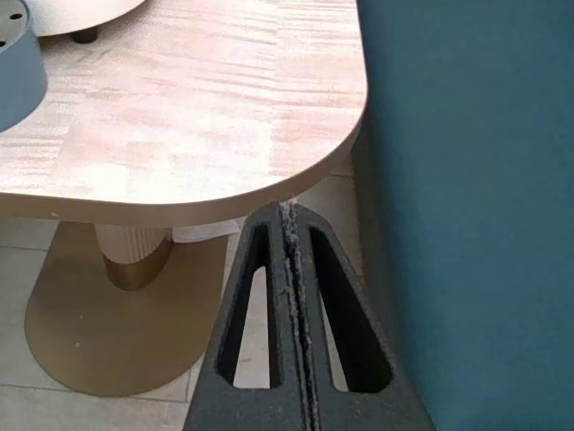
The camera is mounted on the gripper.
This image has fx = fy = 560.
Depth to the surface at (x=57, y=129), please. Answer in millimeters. 353 millimeters
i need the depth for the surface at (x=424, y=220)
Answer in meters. 0.757 meters
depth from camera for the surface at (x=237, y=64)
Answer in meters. 0.426 meters
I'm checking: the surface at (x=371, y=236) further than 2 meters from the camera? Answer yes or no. No
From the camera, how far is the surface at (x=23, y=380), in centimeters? 96.5 centimeters
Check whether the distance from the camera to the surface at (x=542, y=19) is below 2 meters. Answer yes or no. Yes
